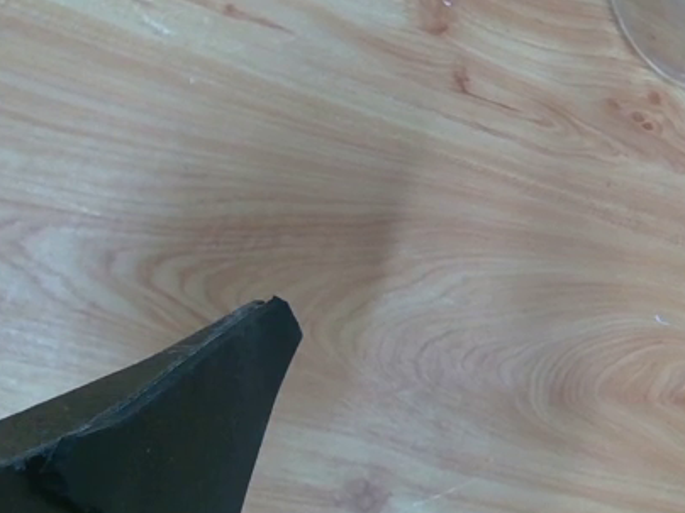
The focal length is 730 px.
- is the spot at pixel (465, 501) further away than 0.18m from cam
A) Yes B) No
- A) Yes
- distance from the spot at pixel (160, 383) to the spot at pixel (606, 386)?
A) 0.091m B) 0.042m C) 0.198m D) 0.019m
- C) 0.198m
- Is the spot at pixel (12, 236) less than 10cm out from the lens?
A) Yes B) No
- B) No
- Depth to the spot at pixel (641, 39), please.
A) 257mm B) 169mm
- A) 257mm
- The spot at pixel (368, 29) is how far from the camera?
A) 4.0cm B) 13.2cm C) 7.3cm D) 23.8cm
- D) 23.8cm
